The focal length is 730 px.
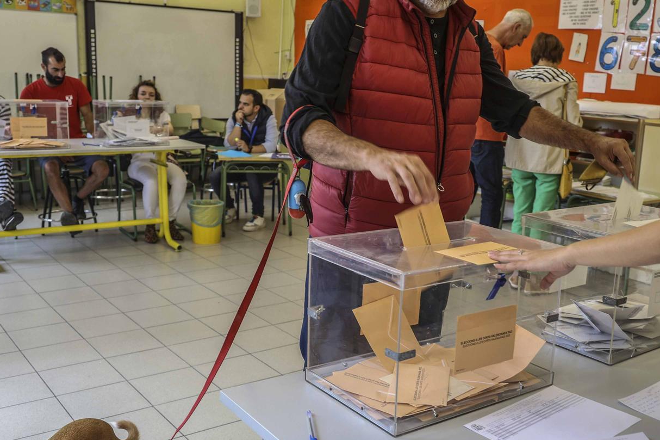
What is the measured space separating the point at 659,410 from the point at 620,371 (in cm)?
21

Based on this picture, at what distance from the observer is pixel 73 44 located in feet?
25.1

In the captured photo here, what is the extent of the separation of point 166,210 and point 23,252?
1.00 metres

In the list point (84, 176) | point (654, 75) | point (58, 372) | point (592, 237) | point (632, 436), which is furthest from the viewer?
point (84, 176)

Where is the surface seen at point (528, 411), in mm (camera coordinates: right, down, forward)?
(368, 356, 1325)

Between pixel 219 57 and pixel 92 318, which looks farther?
pixel 219 57

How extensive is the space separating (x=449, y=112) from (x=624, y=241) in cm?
80

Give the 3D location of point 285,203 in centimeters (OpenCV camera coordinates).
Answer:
(-11, -4, 184)

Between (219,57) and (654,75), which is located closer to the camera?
(654,75)

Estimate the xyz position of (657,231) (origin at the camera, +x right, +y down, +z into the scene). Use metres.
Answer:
(0.48, 0.02, 1.05)

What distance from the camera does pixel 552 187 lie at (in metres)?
4.80

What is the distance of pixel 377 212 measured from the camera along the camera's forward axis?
1.79 m

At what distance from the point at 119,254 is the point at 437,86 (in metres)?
3.99

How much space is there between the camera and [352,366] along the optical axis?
146 cm

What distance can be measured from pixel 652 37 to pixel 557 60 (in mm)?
728

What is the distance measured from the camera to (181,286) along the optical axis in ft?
15.1

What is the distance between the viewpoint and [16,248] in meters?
5.39

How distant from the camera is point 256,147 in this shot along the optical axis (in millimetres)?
5981

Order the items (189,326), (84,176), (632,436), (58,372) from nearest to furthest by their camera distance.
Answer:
(632,436) < (58,372) < (189,326) < (84,176)

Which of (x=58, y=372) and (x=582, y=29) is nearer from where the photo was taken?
(x=58, y=372)

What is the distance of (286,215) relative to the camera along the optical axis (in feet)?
20.1

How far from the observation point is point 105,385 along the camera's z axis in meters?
3.13

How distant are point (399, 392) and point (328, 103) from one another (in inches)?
28.5
